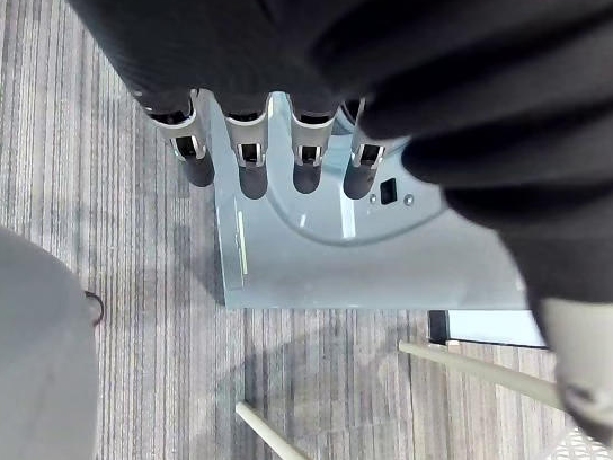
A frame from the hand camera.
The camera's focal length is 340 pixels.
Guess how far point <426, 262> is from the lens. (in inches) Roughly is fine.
9 in
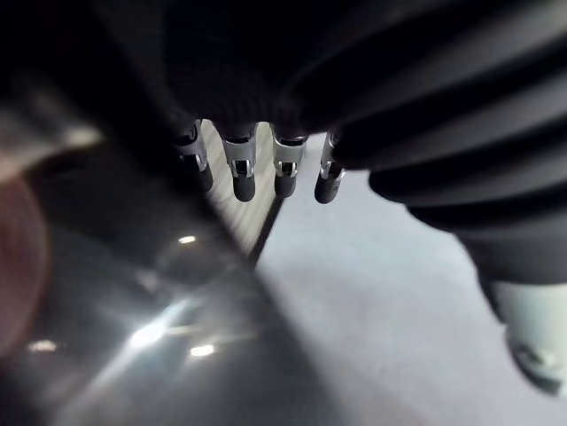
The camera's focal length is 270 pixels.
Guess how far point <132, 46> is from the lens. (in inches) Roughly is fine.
3 in
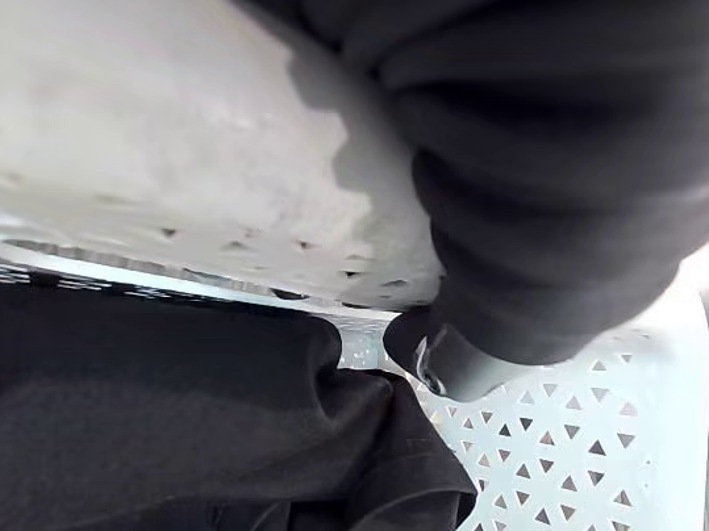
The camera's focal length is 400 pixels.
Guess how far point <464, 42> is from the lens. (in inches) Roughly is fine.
2 in
